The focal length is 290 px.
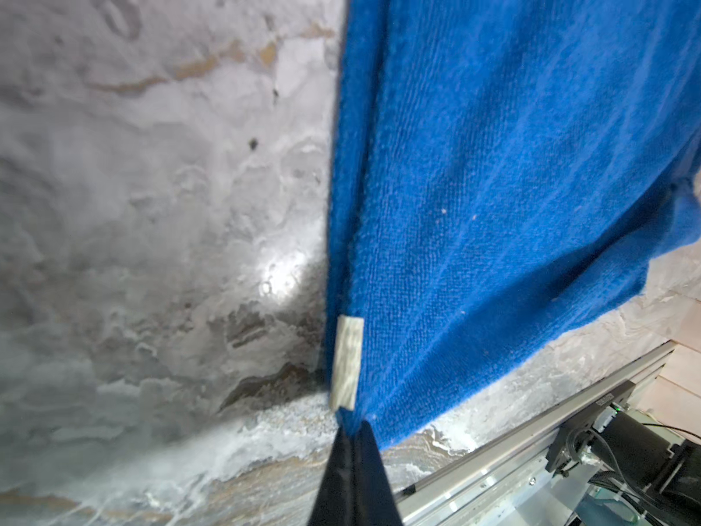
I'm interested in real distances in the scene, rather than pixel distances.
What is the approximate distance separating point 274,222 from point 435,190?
0.158ft

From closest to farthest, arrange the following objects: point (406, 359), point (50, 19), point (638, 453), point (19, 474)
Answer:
point (50, 19)
point (19, 474)
point (406, 359)
point (638, 453)

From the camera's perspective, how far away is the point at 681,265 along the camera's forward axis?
0.314 meters

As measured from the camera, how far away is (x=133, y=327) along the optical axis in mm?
70

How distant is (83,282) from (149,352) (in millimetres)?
21

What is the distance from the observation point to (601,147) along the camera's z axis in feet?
0.393

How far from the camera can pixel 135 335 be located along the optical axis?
7.0cm

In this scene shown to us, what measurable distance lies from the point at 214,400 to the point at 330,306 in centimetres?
4.3

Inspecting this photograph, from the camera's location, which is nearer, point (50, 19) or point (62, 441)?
point (50, 19)

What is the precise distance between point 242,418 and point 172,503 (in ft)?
0.110

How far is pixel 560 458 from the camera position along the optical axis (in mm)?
332

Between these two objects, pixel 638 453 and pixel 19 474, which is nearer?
pixel 19 474

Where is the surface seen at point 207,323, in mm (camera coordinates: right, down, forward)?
(-38, 15, 78)

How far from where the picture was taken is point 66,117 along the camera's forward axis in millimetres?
53

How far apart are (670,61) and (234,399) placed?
209 mm

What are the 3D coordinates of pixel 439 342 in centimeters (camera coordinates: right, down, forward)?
(3.6, 3.1, 11.8)

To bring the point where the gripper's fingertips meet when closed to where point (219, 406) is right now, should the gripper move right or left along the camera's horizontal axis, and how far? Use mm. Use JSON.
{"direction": "left", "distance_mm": 40}

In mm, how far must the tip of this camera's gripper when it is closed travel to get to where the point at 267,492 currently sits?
50

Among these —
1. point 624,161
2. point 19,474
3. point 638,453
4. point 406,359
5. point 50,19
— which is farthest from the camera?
point 638,453

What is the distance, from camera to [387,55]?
71 mm

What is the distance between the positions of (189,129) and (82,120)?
1.7cm

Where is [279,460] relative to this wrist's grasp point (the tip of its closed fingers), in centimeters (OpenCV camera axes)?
(-2.8, 1.7, 1.8)

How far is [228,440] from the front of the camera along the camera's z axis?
0.313 ft

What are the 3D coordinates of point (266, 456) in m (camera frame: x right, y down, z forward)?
(-0.031, 0.066, 0.107)

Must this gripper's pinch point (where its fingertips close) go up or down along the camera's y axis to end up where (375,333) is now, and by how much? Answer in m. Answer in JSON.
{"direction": "up", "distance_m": 0.031}

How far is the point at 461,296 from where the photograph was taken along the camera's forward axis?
0.370 ft

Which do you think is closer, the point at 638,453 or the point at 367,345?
the point at 367,345
